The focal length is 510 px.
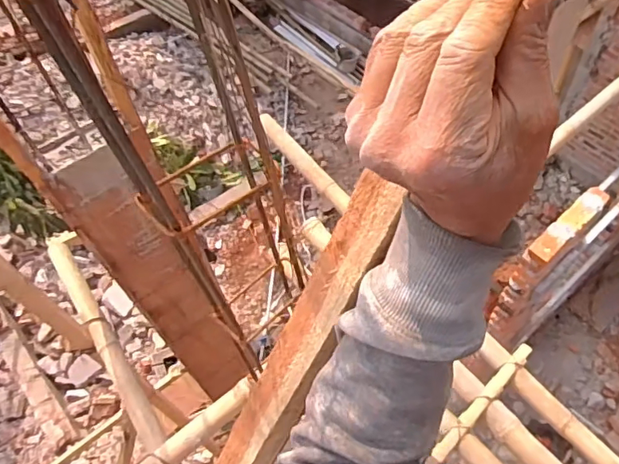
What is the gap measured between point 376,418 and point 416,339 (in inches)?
2.62

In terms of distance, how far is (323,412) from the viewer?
33.4 centimetres

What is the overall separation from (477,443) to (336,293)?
116.2cm

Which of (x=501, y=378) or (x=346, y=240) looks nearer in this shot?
(x=346, y=240)

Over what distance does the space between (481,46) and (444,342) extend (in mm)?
163

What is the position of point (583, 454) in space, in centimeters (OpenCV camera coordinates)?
(73.1, 58.7, 131.0)

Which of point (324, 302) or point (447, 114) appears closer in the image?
point (447, 114)

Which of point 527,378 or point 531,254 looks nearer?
point 527,378

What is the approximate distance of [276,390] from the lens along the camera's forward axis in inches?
17.82

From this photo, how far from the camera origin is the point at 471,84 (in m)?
0.182

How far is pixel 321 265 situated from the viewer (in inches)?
14.67

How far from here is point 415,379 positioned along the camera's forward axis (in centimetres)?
30.2

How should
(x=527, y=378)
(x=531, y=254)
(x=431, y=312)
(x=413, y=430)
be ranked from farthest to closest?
(x=531, y=254) > (x=527, y=378) > (x=413, y=430) > (x=431, y=312)

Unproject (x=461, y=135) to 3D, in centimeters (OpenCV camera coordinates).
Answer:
(5.8, -3.7, 18.7)

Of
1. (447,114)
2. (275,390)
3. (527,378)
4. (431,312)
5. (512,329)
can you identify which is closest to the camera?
(447,114)

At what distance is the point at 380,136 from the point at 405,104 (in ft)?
0.053

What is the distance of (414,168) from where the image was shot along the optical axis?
0.192 meters

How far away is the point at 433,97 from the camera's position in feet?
0.624

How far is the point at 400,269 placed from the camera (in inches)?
11.35

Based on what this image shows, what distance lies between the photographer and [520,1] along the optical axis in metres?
0.186

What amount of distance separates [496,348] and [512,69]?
1416 mm

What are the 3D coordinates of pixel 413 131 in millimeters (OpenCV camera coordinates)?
(42, -40, 196)

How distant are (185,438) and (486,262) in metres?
1.443
